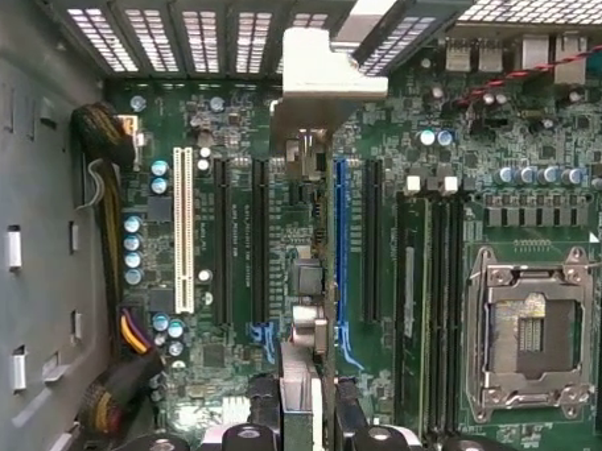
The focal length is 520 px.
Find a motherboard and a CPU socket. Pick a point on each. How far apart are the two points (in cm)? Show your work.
Motherboard: at (478, 207), depth ≈ 29.3 cm
CPU socket: at (528, 310), depth ≈ 29.7 cm
Difference in the image plane ≈ 6.6 cm
Depth difference = 29.7 − 29.3 = 0.4 cm
Total distance = √(difference in the image plane² + depth difference²) = √(6.6² + 0.4²) = 6.6 cm
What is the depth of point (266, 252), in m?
0.28
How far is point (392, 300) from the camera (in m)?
0.29
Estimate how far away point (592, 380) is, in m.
0.30
